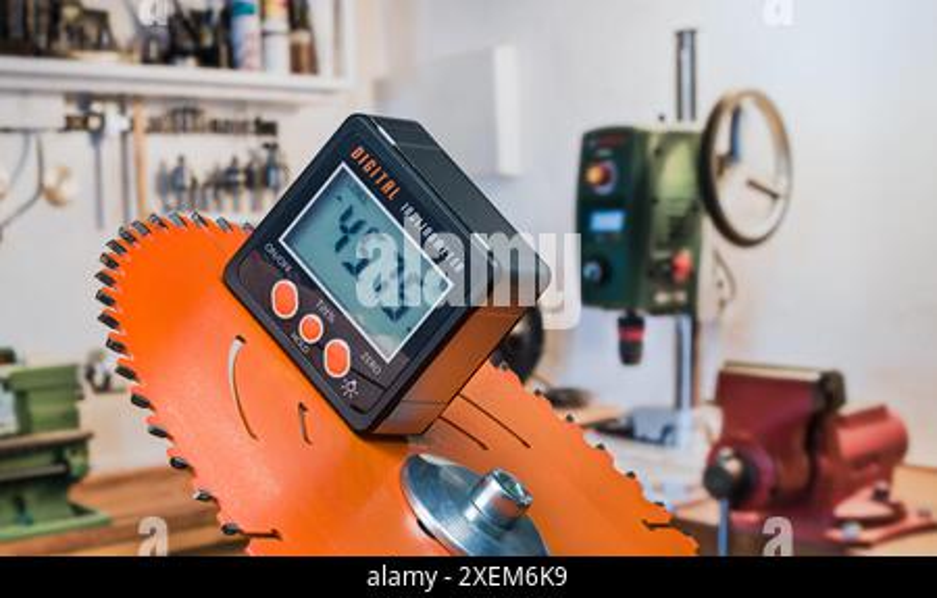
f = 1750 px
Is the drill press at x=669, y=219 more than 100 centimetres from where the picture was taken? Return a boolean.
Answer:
True
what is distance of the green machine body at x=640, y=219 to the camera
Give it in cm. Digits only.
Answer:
273
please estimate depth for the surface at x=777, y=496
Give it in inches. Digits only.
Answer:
93
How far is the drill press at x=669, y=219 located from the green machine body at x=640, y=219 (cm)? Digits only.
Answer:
5
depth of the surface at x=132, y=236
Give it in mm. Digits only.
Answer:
865
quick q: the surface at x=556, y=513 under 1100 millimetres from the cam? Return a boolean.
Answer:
True
